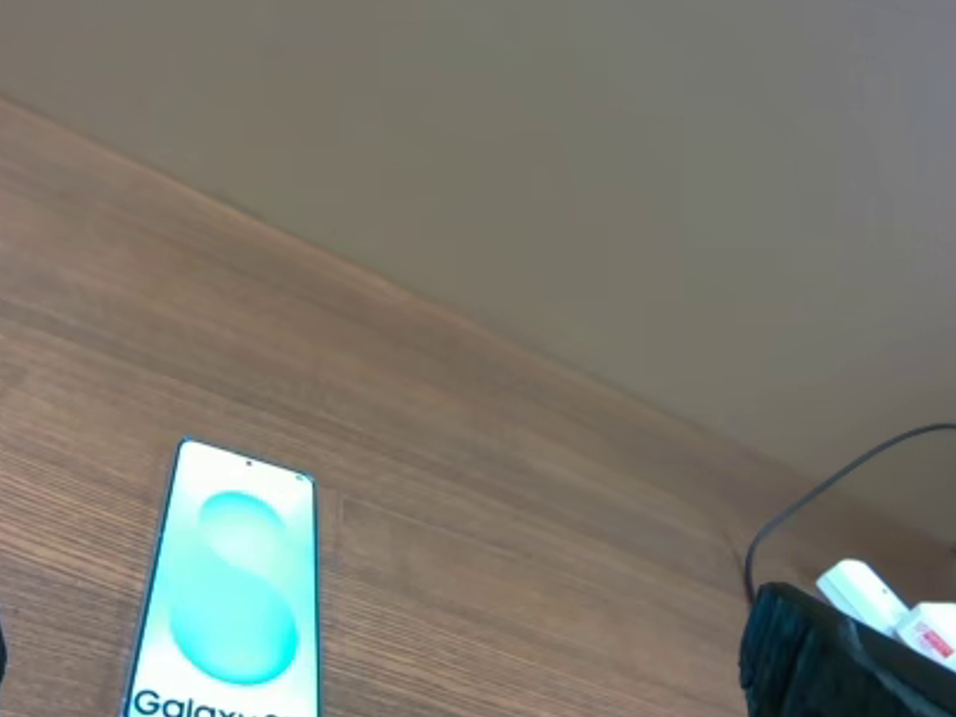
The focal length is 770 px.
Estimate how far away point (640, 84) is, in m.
0.559
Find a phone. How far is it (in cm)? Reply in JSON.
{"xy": [225, 675], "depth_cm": 27.0}
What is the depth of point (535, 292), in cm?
64.5
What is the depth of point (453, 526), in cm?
41.6
